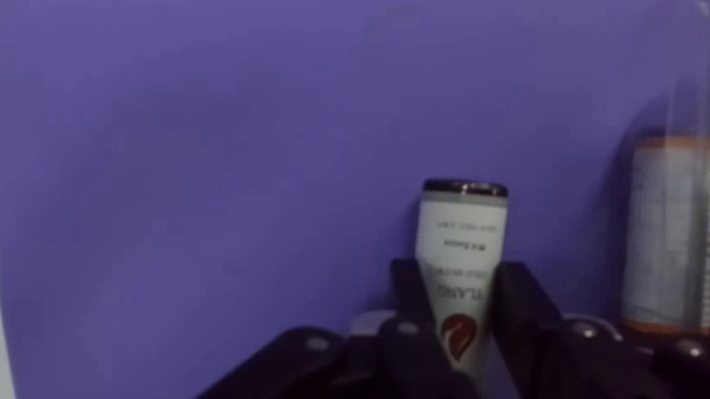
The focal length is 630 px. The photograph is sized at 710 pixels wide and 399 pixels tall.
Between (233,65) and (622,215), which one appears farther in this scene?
(622,215)

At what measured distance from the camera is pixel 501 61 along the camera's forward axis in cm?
19.5

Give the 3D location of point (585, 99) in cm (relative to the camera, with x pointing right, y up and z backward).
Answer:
(7.2, 3.1, -19.9)

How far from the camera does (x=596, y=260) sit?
7.86 inches

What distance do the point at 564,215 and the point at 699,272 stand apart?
0.040 meters

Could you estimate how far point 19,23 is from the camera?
17.2 centimetres

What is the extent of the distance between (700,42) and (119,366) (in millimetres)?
204

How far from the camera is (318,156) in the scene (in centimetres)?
18.5

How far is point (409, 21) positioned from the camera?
19.0 centimetres

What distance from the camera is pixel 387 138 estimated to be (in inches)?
7.42

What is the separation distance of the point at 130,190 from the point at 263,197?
1.45 inches

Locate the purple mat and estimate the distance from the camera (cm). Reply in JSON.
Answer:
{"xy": [182, 136], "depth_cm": 17.9}

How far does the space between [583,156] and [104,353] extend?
0.155 metres

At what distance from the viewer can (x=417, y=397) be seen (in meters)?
0.096

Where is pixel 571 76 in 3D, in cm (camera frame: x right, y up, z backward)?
(6.7, 3.8, -19.8)

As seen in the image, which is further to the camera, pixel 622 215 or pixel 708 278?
pixel 622 215

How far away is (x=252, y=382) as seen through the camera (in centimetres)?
10.5
